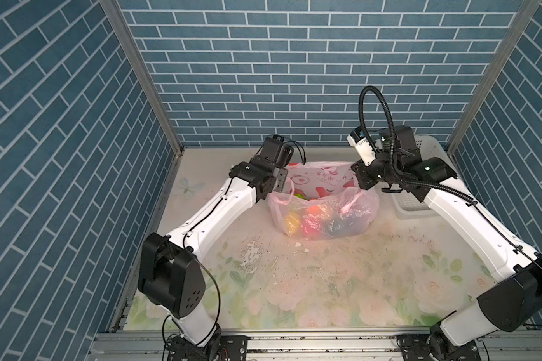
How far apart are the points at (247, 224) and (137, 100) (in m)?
0.574
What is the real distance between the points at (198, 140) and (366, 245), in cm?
83.1
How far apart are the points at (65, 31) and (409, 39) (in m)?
0.942
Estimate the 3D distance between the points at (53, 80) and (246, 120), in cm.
62.1
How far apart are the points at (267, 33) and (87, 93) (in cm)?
53.0
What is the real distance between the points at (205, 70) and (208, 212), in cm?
67.3
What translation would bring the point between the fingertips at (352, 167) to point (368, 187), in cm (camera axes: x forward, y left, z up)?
-9.3, -2.5, -5.2
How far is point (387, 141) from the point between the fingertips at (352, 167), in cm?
20.6
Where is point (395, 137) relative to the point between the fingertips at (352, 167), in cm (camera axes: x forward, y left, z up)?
-21.4, -5.2, 5.6
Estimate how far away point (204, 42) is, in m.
0.921
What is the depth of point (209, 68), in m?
0.993
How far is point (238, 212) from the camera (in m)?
0.567
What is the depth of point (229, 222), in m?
0.545
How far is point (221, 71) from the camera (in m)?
1.002
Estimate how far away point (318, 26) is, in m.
0.885
